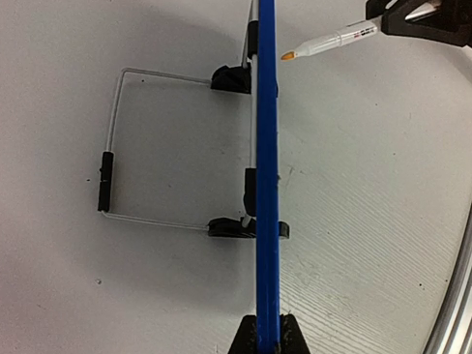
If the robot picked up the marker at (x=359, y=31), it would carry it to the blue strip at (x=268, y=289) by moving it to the left in the frame.
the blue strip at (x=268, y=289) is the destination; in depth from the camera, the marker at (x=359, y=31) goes closer
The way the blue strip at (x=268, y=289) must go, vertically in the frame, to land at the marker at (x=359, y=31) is up.
